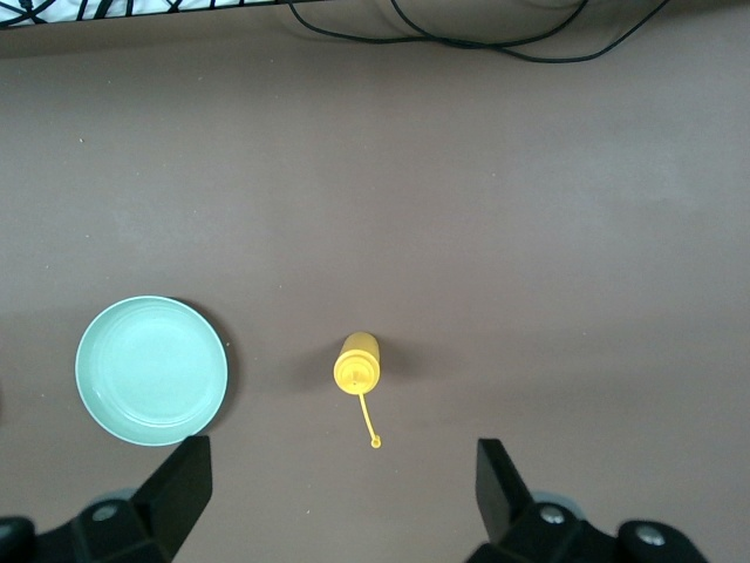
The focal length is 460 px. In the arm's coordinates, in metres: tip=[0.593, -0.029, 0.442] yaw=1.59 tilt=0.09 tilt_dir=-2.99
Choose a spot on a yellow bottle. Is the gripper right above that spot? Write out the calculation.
Yellow bottle: pixel (358, 364)
Where the gripper would land: (371, 319)
Offset right in the picture: about -0.012 m
Offset up in the picture: about -0.029 m
Picture right, in the arm's axes = (cos(yaw), sin(yaw)) = (cos(1.59), sin(1.59)) = (-0.019, 1.000)
Picture up, in the arm's axes = (-sin(yaw), cos(yaw)) = (-1.000, -0.019)
Move = offset right * picture right + offset up * picture up = -0.012 * (-0.019, 1.000) + (-0.029) * (-1.000, -0.019) = (0.029, -0.011) m
Goal = tip + move = (0.593, -0.029) + (0.029, -0.011) = (0.622, -0.040) m
Distance to move = sqrt(0.029^2 + (-0.011)^2) = 0.031 m
Lined up (within 0.02 m)? 0.031 >= 0.02, so no
